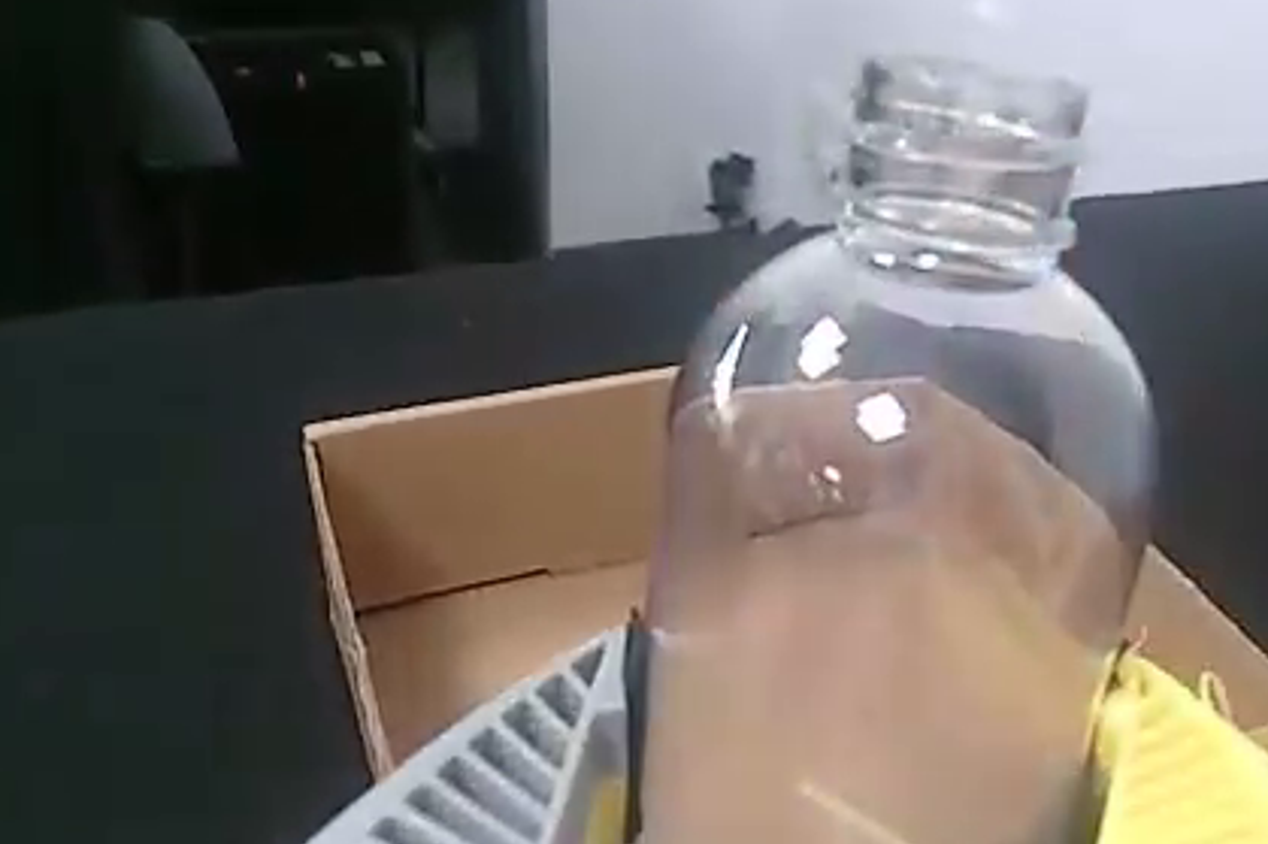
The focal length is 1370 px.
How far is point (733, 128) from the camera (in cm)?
169.9
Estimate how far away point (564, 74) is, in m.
1.63
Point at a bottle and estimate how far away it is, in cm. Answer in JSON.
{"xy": [894, 570], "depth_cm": 10.2}
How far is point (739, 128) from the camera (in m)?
1.70
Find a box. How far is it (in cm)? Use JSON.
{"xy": [485, 521], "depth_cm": 33.8}
